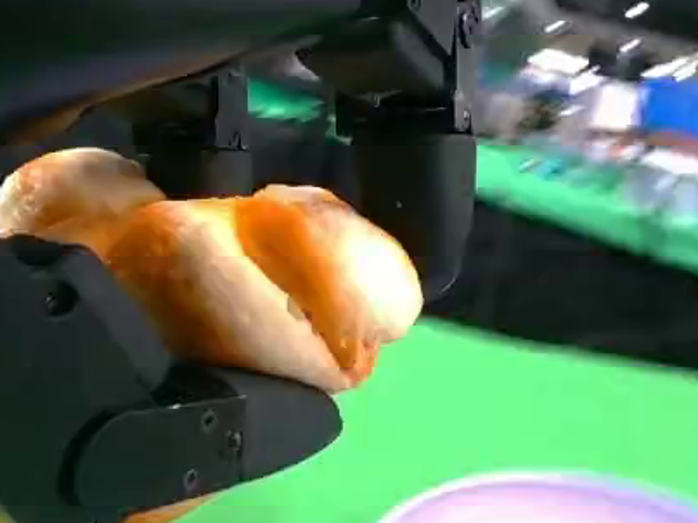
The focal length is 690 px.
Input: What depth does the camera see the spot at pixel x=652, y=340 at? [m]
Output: 0.803 meters
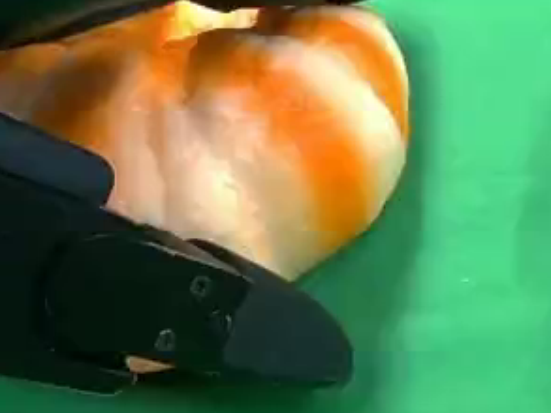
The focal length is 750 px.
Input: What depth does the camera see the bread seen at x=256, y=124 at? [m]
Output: 0.132 meters
